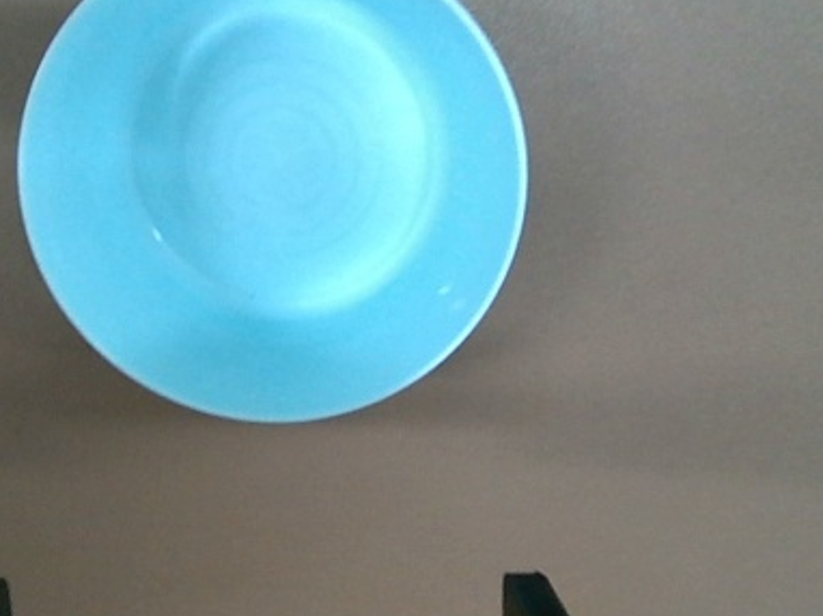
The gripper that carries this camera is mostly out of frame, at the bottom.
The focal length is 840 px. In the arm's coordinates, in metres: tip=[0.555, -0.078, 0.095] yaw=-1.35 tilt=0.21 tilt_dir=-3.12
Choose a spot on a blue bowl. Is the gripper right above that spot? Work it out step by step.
Blue bowl: pixel (276, 171)
Spot straight below the gripper: (288, 379)
Error right in the picture ≈ -0.002 m
Error up in the picture ≈ 0.065 m
Picture right, in the arm's axes = (cos(yaw), sin(yaw)) = (cos(-1.35), sin(-1.35)) = (0.219, -0.976)
Picture up, in the arm's axes = (-sin(yaw), cos(yaw)) = (0.976, 0.219)
Move = error right × picture right + error up × picture up = -0.002 × (0.219, -0.976) + 0.065 × (0.976, 0.219) = (0.063, 0.016) m
New position = tip + move = (0.555, -0.078) + (0.063, 0.016) = (0.618, -0.062) m
Length of the move = √(0.063² + 0.016²) = 0.065 m
Lined up (within 0.02 m)? 0.065 ≥ 0.02, so no
